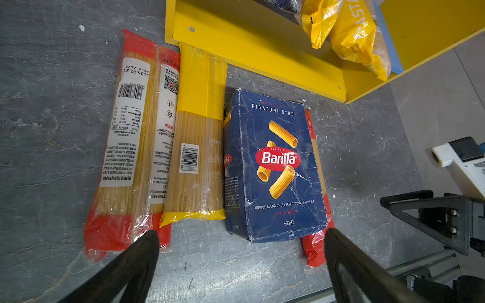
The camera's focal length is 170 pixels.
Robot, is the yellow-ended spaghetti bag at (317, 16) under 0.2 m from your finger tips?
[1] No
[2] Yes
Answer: [1] No
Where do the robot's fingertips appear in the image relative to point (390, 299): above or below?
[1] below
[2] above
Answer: [2] above
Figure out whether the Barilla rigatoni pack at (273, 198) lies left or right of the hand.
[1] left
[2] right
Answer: [2] right
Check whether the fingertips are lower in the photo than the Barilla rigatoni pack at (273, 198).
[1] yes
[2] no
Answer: [1] yes
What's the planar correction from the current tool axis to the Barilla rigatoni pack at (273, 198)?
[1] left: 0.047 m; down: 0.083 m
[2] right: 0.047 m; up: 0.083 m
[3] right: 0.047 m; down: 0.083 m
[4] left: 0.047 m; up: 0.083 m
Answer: [3] right: 0.047 m; down: 0.083 m
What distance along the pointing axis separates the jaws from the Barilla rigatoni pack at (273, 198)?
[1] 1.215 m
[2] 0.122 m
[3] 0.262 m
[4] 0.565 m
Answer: [2] 0.122 m
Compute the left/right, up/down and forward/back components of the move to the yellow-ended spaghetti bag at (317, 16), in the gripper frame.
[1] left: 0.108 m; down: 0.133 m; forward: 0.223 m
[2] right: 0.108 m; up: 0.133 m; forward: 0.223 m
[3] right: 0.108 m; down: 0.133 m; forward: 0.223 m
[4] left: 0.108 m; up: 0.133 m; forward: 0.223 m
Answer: [2] right: 0.108 m; up: 0.133 m; forward: 0.223 m
